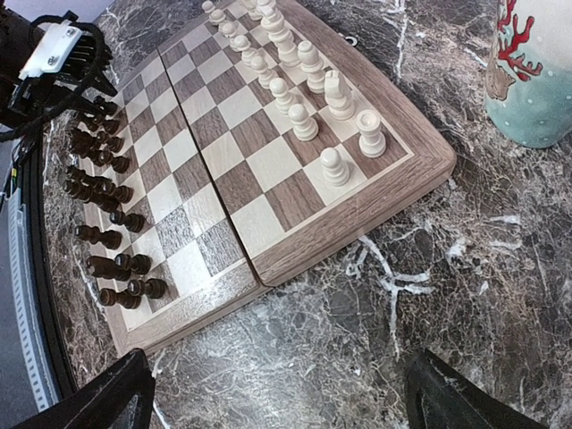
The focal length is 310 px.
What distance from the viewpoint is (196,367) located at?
212mm

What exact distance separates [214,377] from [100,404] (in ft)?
0.520

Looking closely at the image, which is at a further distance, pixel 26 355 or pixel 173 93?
pixel 26 355

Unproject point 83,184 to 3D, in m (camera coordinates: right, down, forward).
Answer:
(-0.176, -0.028, 0.239)

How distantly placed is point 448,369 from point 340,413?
12.8 cm

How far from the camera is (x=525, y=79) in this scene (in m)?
0.117

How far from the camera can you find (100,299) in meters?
0.190

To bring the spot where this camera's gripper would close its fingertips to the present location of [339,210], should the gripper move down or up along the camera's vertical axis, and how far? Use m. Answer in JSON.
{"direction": "up", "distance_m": 0.055}

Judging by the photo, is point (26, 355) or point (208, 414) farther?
point (26, 355)

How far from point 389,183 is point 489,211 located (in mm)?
74

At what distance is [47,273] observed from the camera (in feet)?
1.019

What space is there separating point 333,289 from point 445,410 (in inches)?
4.92

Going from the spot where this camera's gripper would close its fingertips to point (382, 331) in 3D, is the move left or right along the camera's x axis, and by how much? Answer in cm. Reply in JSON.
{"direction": "right", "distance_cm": 6.5}

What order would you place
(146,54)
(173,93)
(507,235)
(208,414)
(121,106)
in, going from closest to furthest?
1. (507,235)
2. (208,414)
3. (173,93)
4. (121,106)
5. (146,54)

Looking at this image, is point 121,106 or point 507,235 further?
point 121,106

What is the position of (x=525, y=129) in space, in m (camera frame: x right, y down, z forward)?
(0.161, -0.056, 0.149)

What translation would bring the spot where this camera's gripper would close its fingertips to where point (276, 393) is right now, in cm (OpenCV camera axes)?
(-0.1, 7.1, 9.3)

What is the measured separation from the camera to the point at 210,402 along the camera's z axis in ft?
0.657

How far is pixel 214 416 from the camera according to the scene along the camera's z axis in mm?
196

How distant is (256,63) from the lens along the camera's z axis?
0.199 metres

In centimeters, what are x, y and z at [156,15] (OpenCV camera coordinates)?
(-18.3, -30.2, 37.2)

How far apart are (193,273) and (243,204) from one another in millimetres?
59

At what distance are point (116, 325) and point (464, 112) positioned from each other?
0.319 m

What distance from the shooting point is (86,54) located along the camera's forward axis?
0.163m

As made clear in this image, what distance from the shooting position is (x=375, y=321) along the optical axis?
7.01 inches

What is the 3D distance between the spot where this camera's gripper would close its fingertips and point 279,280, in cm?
9.7

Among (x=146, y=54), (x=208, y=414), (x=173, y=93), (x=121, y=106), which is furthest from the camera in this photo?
(x=146, y=54)
